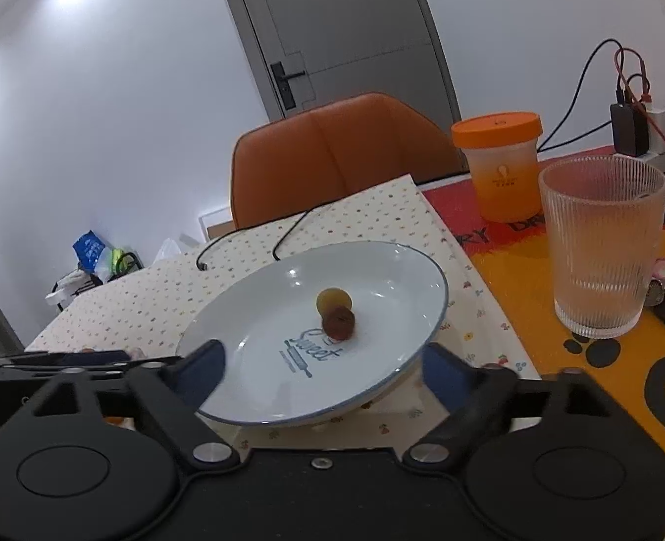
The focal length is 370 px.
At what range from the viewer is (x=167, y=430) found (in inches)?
2.40

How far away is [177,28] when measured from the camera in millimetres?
1401

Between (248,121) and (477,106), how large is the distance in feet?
3.45

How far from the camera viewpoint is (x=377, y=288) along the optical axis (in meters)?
0.31

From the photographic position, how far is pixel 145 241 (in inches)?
74.56

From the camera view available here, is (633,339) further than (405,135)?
No

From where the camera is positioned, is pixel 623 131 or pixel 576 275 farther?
pixel 623 131

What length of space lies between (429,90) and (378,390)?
5.644 ft

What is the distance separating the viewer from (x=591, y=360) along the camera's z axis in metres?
0.18

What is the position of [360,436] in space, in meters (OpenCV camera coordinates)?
(0.017, 0.096, 0.199)

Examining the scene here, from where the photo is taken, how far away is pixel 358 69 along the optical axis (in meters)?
1.53

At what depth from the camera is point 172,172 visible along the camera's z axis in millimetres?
1732

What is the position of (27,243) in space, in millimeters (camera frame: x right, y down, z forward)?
(-2056, -160, 1868)

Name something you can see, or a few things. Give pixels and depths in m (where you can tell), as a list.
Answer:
- white plate [410, 277]: 0.281 m
- ribbed glass [601, 248]
- orange-lidded jar [502, 166]: 0.338 m
- small yellow-green fruit [334, 300]: 0.278 m

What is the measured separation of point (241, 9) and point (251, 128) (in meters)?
0.60

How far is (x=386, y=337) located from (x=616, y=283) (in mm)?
161

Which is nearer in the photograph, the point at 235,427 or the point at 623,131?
the point at 235,427

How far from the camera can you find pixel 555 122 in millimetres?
859
